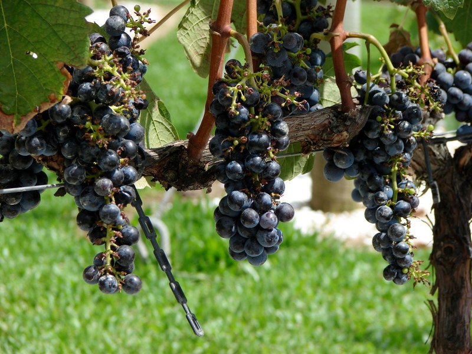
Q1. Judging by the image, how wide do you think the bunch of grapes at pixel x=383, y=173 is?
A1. 7.0 cm.

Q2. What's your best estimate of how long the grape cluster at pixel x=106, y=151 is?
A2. 21.1 cm.

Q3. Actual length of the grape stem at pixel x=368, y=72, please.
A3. 5.6 cm.

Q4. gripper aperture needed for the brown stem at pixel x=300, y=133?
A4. 3.0 cm.

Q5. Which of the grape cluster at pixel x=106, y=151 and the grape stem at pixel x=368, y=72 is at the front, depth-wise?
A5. The grape cluster.

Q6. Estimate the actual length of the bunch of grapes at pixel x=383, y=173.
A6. 17.2 cm.

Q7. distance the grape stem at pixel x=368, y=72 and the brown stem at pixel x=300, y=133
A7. 8.4 cm.

